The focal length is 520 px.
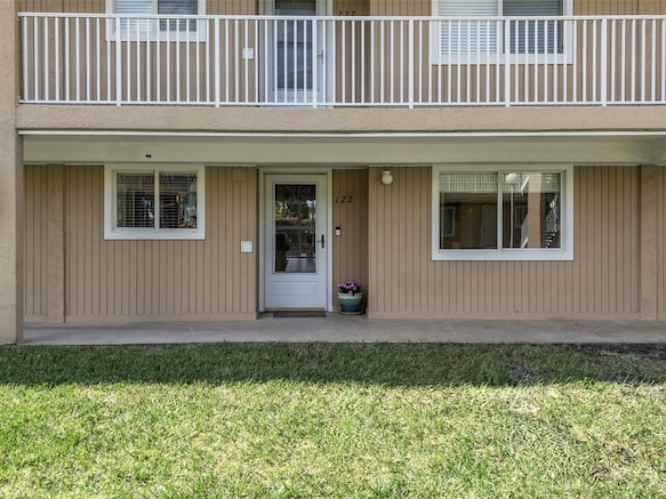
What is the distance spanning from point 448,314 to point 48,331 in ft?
20.2

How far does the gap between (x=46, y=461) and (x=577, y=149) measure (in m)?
7.84

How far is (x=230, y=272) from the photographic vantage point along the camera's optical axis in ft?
28.3

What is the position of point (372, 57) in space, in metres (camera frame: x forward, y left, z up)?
(7.59, -0.59, 2.80)

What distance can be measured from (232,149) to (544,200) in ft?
17.0

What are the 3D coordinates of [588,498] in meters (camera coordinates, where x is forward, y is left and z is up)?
(3.18, -1.58, -1.54)

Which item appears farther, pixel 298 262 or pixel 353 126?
pixel 298 262

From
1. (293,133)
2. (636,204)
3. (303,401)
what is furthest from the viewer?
(636,204)

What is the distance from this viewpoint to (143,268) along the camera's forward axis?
28.2 ft

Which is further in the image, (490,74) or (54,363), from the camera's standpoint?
(490,74)

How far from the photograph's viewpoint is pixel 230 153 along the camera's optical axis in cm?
807

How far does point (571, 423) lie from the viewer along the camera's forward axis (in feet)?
13.8

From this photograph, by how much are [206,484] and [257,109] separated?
4.90 m

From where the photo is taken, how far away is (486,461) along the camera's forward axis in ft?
11.9

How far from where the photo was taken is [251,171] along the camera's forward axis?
8.59 metres

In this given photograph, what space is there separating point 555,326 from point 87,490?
6.83 metres

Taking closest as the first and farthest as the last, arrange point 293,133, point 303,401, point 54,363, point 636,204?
point 303,401
point 54,363
point 293,133
point 636,204

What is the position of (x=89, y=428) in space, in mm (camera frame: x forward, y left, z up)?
(4143, 1916, -1413)

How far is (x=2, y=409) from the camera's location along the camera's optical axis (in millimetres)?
4498

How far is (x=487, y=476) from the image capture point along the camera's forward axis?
343cm

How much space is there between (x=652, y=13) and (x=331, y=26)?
16.5 feet

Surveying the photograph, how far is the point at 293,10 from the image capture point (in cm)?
881
